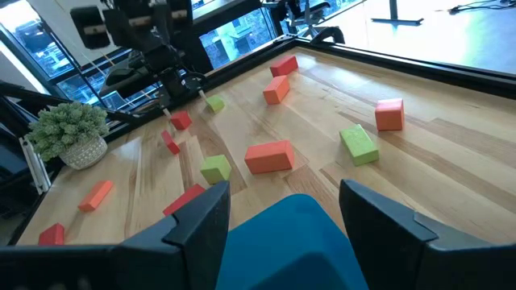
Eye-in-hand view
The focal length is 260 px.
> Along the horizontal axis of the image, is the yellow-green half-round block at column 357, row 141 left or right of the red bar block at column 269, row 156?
Right
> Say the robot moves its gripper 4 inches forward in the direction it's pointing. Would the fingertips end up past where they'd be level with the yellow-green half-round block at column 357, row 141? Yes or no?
No
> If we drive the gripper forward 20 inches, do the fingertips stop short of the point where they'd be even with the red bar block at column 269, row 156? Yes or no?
No
